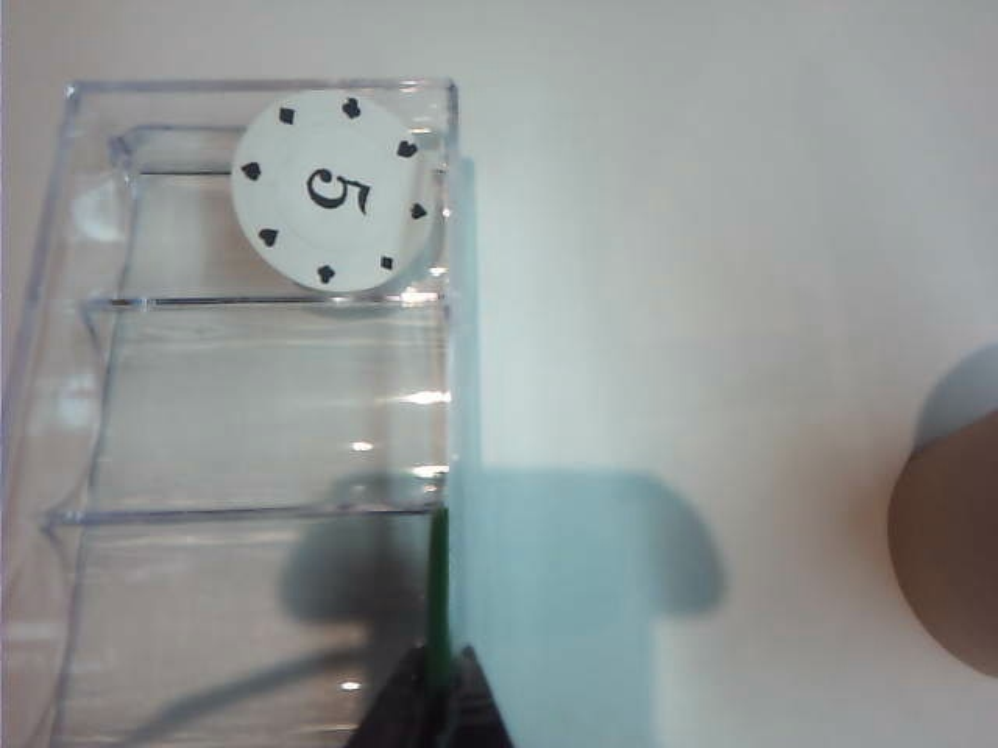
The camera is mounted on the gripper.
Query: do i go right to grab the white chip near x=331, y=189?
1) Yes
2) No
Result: 2
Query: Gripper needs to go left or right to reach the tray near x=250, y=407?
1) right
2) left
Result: 2
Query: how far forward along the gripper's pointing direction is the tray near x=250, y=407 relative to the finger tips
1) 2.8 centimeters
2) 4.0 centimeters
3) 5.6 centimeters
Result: 3
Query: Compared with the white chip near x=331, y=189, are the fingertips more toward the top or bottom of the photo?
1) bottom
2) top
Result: 1
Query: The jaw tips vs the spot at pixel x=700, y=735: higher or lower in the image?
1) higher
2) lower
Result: 1
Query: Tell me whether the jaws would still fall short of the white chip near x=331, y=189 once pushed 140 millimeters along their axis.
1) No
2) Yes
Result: 1
